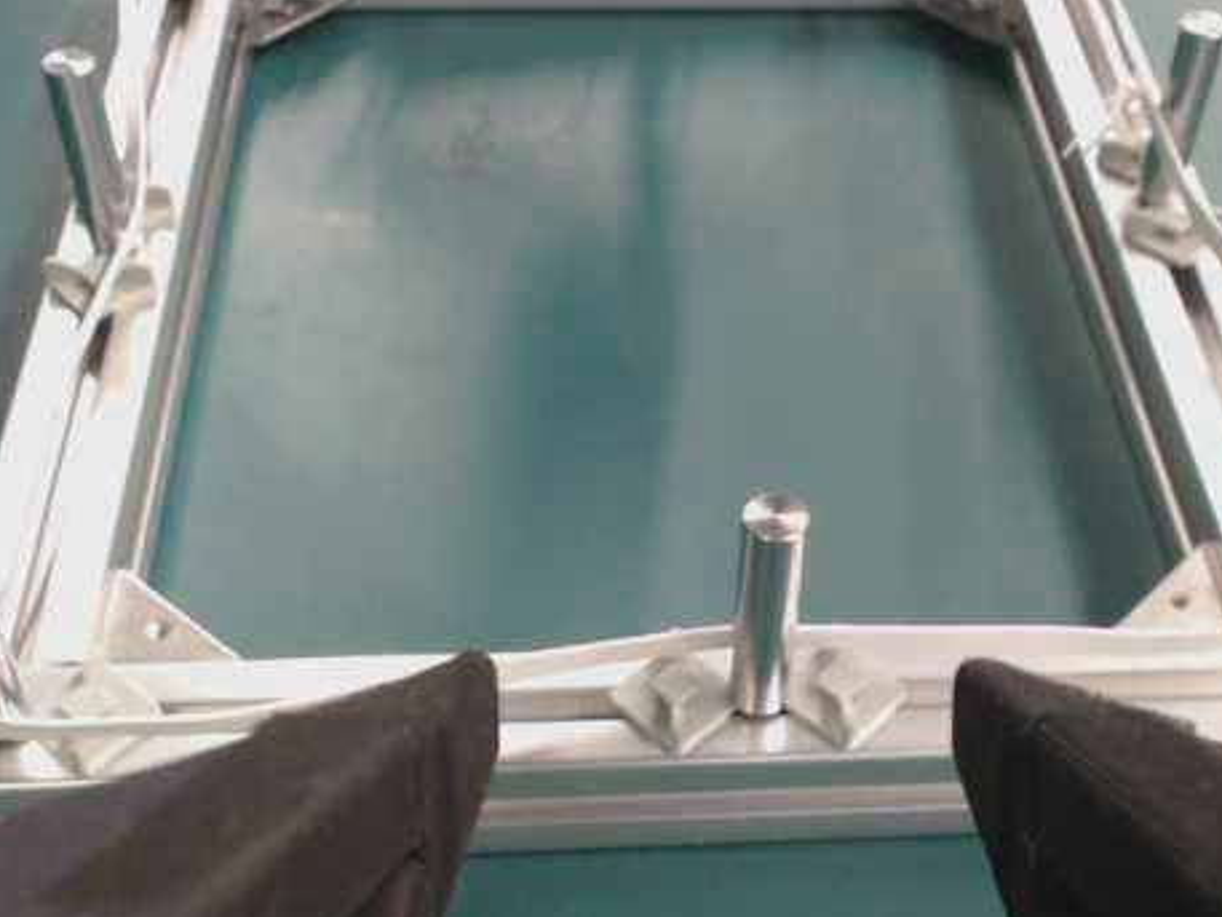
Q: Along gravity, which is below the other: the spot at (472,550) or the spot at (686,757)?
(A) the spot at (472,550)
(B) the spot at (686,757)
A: A
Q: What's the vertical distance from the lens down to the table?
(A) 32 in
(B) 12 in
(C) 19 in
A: B
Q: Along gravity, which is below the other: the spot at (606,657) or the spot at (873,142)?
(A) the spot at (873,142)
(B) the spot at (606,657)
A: A
